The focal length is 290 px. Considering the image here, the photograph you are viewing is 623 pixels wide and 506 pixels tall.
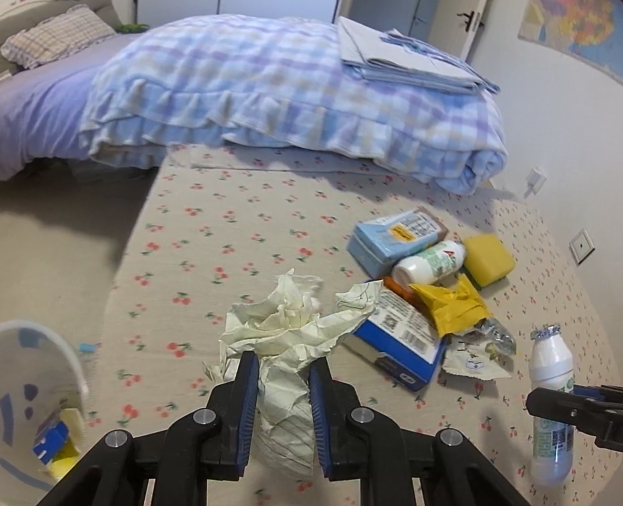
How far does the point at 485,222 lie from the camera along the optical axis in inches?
17.36

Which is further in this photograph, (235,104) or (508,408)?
(235,104)

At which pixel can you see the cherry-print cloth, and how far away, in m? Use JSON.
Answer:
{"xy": [217, 249], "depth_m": 0.272}

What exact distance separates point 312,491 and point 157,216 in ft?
0.97

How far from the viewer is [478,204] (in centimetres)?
47.9

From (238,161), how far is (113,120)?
22.9 centimetres

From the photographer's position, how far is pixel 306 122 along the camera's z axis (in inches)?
13.96

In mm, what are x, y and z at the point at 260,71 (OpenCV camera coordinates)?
(-63, -255, 347)

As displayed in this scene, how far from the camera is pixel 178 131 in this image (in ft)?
1.24

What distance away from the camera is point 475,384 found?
0.768 ft

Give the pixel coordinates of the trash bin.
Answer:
[14, 421]

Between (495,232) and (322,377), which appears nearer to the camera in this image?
(322,377)

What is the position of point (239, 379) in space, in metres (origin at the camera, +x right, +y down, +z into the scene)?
(-0.023, 0.041, 0.087)

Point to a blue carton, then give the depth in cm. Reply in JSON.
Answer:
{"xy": [398, 340], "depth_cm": 22.1}

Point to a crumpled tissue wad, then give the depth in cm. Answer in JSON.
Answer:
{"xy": [281, 345], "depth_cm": 11.1}

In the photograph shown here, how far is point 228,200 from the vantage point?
1.057 ft

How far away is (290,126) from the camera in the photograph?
35.9 centimetres

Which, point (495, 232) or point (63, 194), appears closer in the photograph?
point (495, 232)

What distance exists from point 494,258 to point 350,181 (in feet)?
0.73

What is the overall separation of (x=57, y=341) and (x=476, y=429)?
0.38m

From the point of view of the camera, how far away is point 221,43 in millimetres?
349
